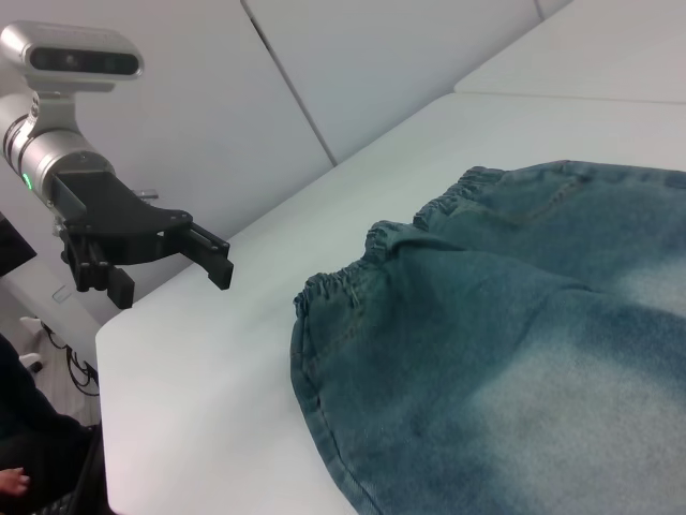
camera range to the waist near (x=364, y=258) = 0.629 meters
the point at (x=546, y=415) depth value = 0.376 meters
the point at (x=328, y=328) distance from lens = 0.576 meters
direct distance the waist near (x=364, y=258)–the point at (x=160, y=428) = 0.244 meters
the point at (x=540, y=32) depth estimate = 1.005 meters
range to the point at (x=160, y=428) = 0.588 meters
